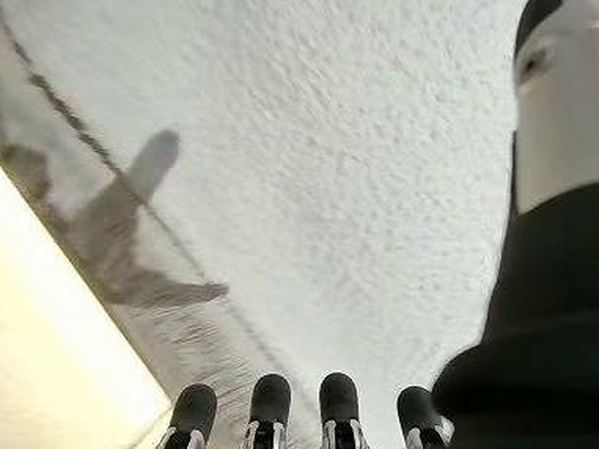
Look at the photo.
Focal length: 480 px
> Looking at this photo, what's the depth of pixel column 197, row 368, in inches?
About 12 inches.
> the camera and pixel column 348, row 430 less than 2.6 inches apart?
no
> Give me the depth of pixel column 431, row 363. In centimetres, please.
I'd estimate 31 centimetres.
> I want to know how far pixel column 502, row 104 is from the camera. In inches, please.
Close to 11 inches.
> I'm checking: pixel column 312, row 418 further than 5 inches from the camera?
yes
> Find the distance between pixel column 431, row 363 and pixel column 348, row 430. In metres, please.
Roughly 0.19 metres.
